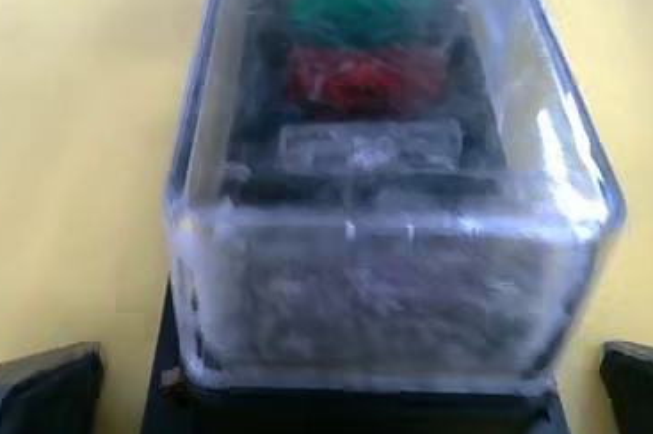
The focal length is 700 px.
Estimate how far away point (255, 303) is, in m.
0.068
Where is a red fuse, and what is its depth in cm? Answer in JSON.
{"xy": [386, 80], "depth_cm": 8.2}
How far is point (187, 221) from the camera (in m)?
0.064
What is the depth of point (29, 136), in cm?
13.6
